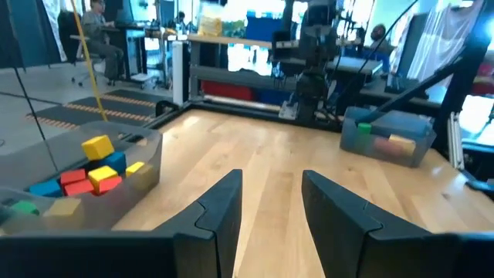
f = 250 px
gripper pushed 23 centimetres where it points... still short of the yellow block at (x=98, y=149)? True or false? true
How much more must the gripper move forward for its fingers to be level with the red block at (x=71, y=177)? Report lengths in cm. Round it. approximately 22 centimetres
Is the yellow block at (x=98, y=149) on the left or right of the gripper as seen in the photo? left
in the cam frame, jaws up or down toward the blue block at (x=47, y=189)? down
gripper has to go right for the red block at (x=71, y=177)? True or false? false
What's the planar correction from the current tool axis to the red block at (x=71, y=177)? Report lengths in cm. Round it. 27 centimetres to the left / 12 centimetres down
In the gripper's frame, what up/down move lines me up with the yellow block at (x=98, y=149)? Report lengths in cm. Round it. 10 centimetres down
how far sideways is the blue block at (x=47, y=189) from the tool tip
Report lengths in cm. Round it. 28 centimetres to the left
